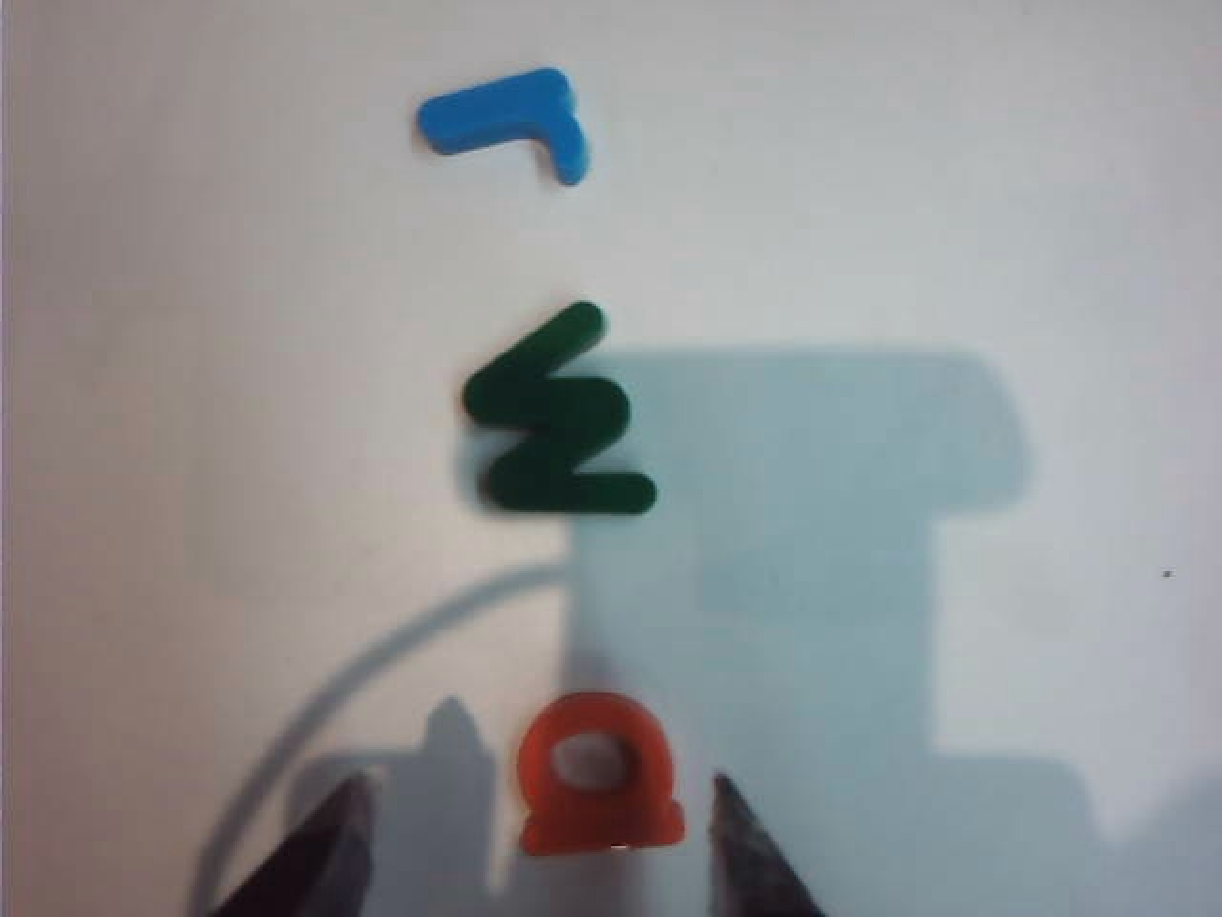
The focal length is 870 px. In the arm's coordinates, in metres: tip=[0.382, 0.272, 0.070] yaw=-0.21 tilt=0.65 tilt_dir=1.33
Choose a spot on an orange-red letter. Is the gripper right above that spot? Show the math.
Orange-red letter: pixel (598, 770)
Where the gripper would land: (558, 733)
Offset right in the image ≈ 0.006 m
Offset up in the image ≈ -0.005 m
Image right, in the arm's axes = (cos(yaw), sin(yaw)) = (cos(-0.21), sin(-0.21)) = (0.978, -0.208)
Image up, in the arm's axes = (-sin(yaw), cos(yaw)) = (0.208, 0.978)
Move = offset right · image right + offset up · image up = 0.006 · (0.978, -0.208) + (-0.005) · (0.208, 0.978) = (0.005, -0.006) m
Goal = tip + move = (0.382, 0.272) + (0.005, -0.006) = (0.387, 0.266) m
Length of the move = √(0.005² + (-0.006)²) = 0.008 m
Lined up (within 0.02 m)? 0.008 < 0.02, so yes
